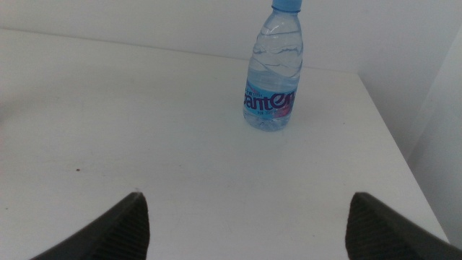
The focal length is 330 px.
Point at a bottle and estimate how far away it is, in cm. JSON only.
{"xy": [275, 64], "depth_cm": 38.5}
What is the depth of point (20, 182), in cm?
31.0
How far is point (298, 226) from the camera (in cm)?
30.4
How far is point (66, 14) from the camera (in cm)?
60.2
